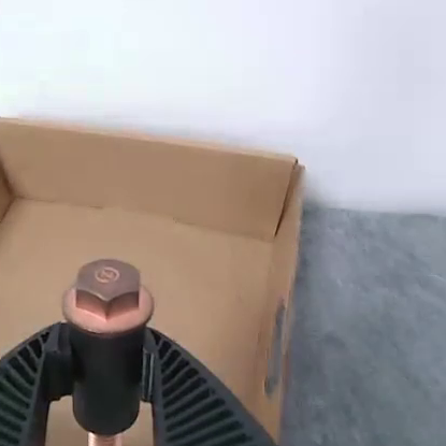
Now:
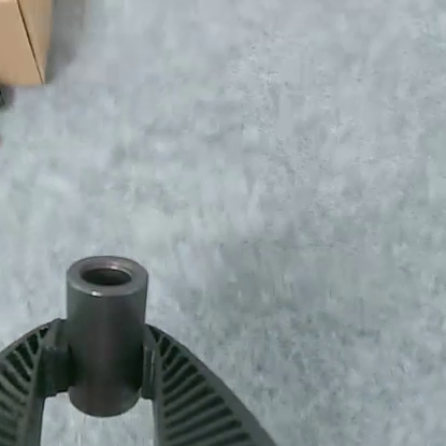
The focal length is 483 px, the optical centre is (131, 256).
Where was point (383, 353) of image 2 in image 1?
out of view
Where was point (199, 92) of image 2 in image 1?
out of view
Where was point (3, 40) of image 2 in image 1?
out of view
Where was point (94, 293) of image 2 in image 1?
moved
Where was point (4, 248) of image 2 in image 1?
out of view
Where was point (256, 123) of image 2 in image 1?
out of view
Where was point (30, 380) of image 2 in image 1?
on the gripper
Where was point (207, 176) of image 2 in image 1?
out of view
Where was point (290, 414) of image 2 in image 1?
out of view
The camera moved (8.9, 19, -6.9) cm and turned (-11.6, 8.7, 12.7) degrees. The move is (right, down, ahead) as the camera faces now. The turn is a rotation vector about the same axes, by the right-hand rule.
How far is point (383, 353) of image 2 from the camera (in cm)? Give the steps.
Same point in image 1: out of view, so can't triangulate
Depth by eye ~ 24.7 cm
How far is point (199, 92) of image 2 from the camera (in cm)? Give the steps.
Same point in image 1: out of view, so can't triangulate
Depth by eye ~ 31.0 cm
